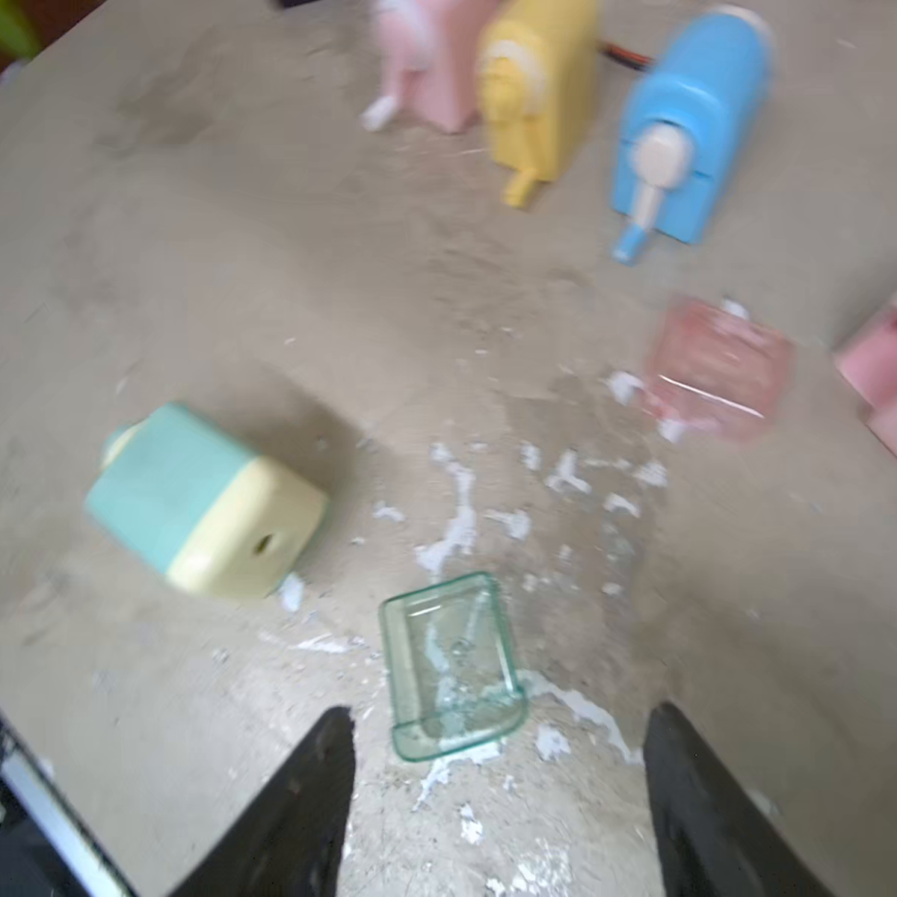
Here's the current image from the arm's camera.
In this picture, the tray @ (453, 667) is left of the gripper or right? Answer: left
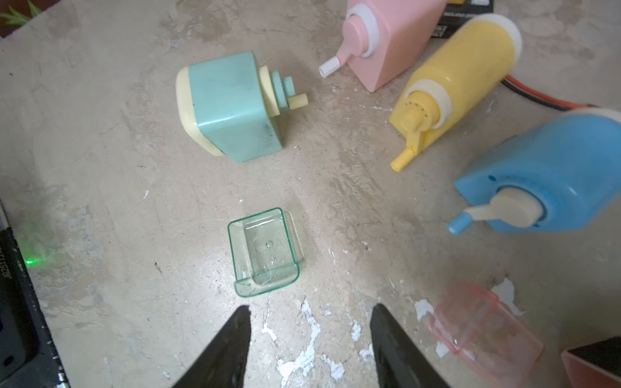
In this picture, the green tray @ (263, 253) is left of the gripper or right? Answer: left
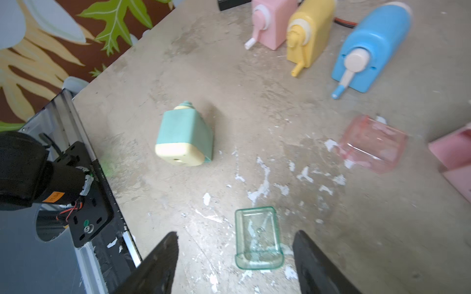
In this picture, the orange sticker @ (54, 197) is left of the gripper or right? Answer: left
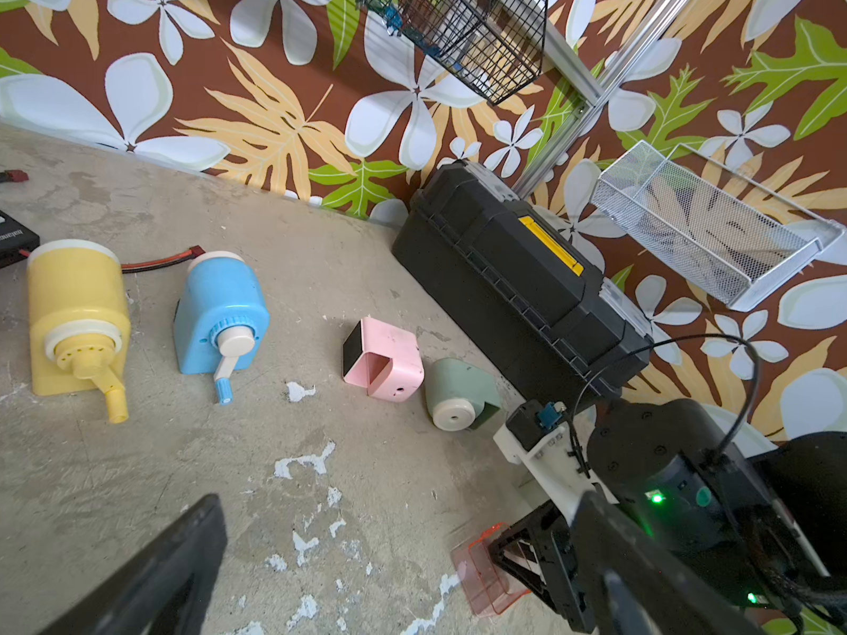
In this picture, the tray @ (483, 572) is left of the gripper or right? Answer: right
